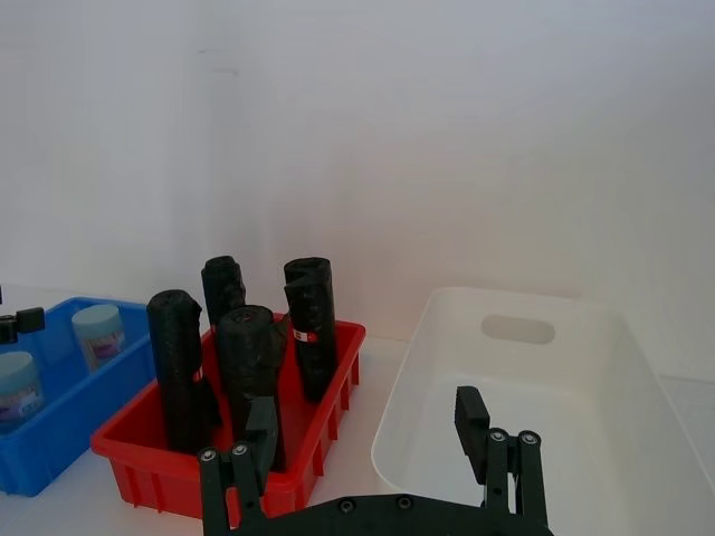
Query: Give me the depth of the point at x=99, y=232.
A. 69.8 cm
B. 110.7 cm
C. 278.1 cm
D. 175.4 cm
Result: A. 69.8 cm
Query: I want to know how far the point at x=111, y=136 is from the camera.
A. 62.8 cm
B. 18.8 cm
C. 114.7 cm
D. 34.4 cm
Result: A. 62.8 cm
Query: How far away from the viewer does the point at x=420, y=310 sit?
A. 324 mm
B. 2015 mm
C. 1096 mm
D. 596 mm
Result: D. 596 mm
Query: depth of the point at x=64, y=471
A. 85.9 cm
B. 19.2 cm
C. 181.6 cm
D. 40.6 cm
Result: D. 40.6 cm
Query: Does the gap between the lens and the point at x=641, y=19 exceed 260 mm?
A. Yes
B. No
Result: A. Yes
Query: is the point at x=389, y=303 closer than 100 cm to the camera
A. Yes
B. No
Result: A. Yes
